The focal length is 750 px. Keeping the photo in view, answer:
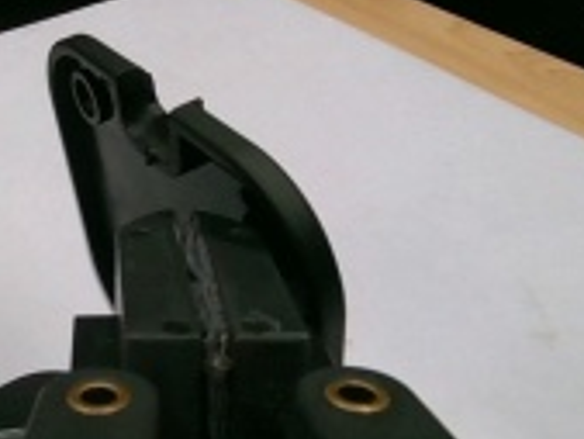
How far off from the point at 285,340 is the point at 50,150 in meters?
0.321

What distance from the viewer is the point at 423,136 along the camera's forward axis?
1.309 feet

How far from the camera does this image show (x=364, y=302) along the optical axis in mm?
306

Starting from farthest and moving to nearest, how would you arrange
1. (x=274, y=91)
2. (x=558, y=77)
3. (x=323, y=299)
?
(x=558, y=77), (x=274, y=91), (x=323, y=299)

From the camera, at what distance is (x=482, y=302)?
312mm

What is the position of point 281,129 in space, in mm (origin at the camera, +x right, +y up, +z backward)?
(-7, 46, -397)

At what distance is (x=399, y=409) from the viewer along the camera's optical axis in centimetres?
7.2

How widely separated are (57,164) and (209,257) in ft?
0.958

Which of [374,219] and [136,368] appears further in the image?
[374,219]

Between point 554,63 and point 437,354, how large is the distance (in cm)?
27.6

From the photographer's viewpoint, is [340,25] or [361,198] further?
[340,25]

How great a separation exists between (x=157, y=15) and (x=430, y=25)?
18.3 cm

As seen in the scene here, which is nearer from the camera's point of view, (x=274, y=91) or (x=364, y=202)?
(x=364, y=202)

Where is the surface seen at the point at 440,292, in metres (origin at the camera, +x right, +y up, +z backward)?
(0.056, -0.028, -0.314)

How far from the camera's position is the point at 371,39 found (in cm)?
48.0

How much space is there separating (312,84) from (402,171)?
0.088m

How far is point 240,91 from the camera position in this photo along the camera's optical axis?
16.68 inches

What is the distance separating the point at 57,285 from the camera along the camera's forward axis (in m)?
0.298

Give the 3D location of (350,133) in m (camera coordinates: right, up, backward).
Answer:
(0.028, 0.044, -0.399)

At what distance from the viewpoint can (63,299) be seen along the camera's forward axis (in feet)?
0.961

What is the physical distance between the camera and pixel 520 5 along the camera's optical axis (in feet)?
5.263

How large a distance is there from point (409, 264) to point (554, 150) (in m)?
0.117

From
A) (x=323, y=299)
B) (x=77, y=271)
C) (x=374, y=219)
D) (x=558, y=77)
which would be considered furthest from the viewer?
(x=558, y=77)
